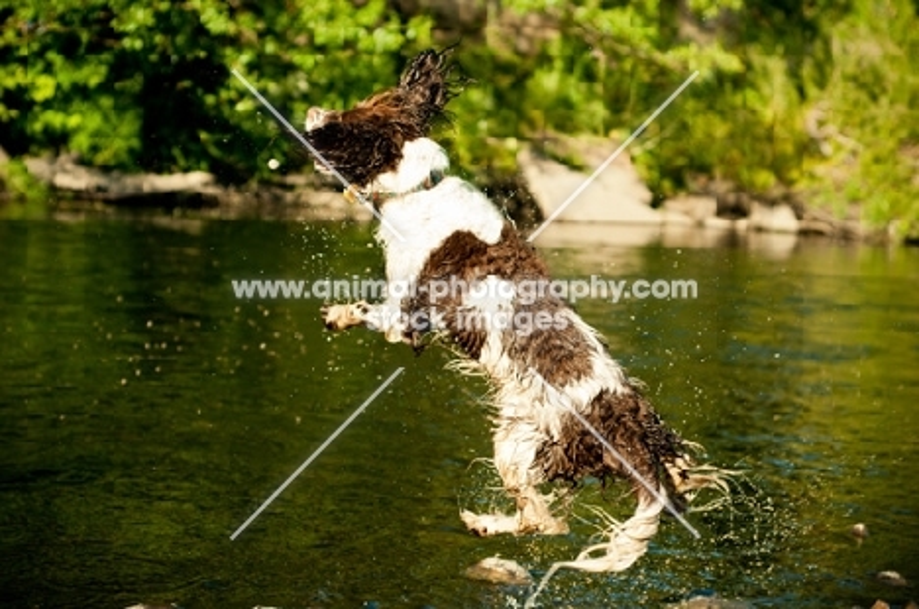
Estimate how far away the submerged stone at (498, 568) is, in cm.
683.2
